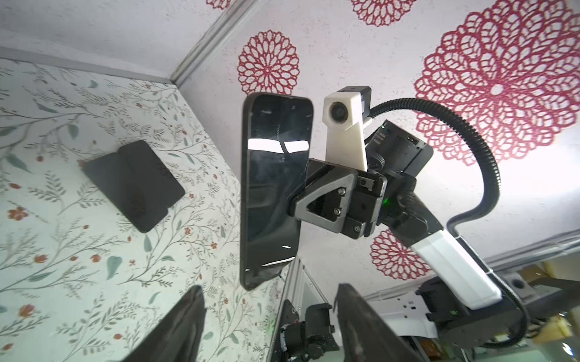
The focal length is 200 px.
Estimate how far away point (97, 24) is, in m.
0.419
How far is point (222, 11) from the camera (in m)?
0.608
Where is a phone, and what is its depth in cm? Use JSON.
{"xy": [276, 123], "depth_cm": 14.6}
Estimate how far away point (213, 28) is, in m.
0.634
